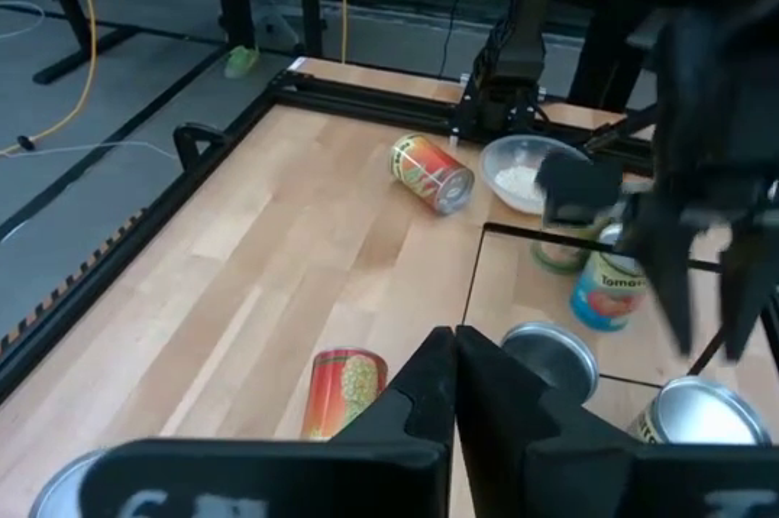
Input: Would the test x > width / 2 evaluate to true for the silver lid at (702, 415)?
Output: yes
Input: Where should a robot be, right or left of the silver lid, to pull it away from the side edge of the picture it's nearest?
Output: left
